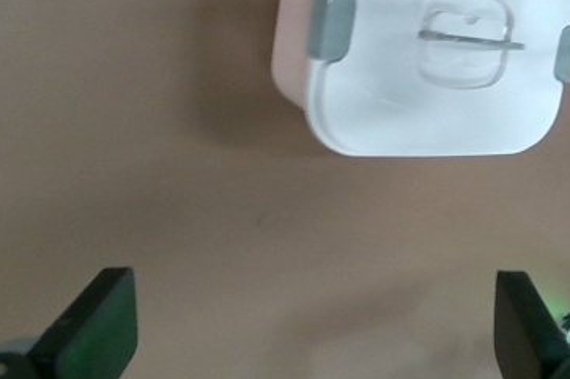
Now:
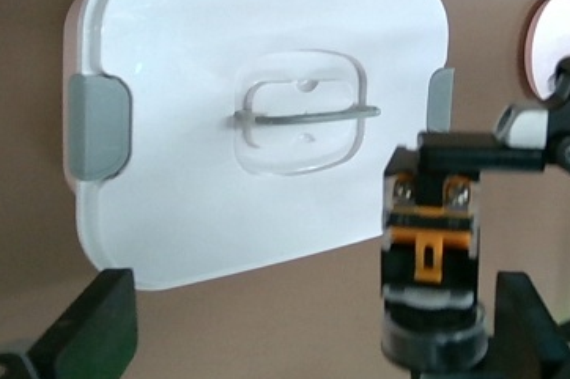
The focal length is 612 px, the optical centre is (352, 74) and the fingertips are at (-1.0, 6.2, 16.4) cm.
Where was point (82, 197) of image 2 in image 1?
[314, 72]
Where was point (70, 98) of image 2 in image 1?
[315, 0]
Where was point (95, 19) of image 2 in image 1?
out of view
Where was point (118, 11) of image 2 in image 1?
out of view
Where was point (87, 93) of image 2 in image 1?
out of view
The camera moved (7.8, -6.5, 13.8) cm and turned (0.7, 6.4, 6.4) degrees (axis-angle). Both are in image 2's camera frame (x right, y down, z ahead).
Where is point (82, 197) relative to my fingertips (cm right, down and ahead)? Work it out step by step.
In image 1: (314, 72)
Lens distortion: small
Without the rotation = (314, 72) rotated by (-0.7, -6.4, -6.4) degrees = (245, 88)
Shift in x = 245 - 82 = 163 px
Pixels from centre = 245 - 352 = -107 px
Depth = (focal length * move right - pixels from centre * move ahead) / shift = (612 * 7.8 - (-107) * 13.8) / 163 = (4773.6 - (-1476.6)) / 163 = 6250.2 / 163 = 38.3 cm
Right of the camera = (x - centre x) * depth / focal length = (82 - 352) * 38.3 / 612 = -16.9 cm
Down from the camera = (y - centre y) * depth / focal length = (197 - 74) * 38.3 / 612 = 7.7 cm
Offset = (right, down, depth) - fingertips = (-16.9, 7.7, 38.3) - (-1.0, 6.2, 16.4) = (-15.9, 1.5, 21.9) cm
Between the fingers? no
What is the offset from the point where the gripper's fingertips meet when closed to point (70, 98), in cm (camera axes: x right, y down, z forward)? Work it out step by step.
In image 1: (315, 0)
Lens distortion: small
Without the rotation = (315, 0) rotated by (-0.7, -6.4, -6.4) degrees = (238, 15)
Shift in x = 238 - 70 = 168 px
Pixels from centre = 238 - 352 = -114 px
Depth = (focal length * move right - pixels from centre * move ahead) / shift = (612 * 7.8 - (-114) * 13.8) / 168 = (4773.6 - (-1573.2)) / 168 = 6346.8 / 168 = 37.8 cm
Right of the camera = (x - centre x) * depth / focal length = (70 - 352) * 37.8 / 612 = -17.4 cm
Down from the camera = (y - centre y) * depth / focal length = (98 - 74) * 37.8 / 612 = 1.5 cm
Offset = (right, down, depth) - fingertips = (-17.4, 1.5, 37.8) - (-1.0, 6.2, 16.4) = (-16.4, -4.7, 21.4) cm
Between the fingers? no
